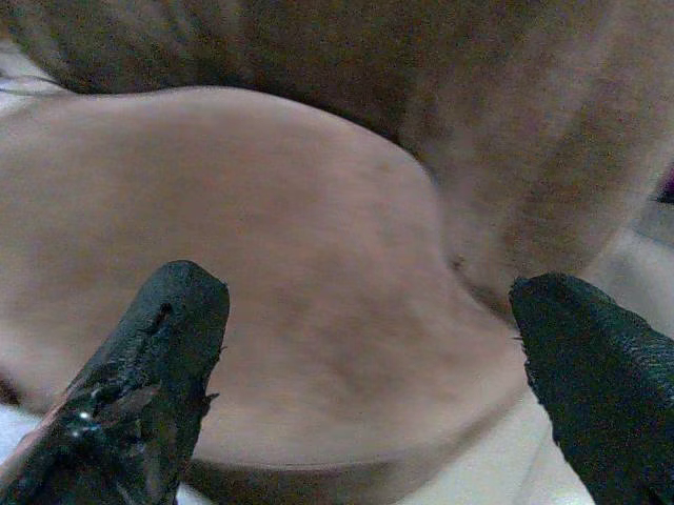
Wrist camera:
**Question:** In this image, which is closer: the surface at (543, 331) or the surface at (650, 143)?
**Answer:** The surface at (543, 331).

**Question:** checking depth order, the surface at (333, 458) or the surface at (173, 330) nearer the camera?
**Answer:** The surface at (173, 330).

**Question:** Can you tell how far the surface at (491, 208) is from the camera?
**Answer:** 391 millimetres.

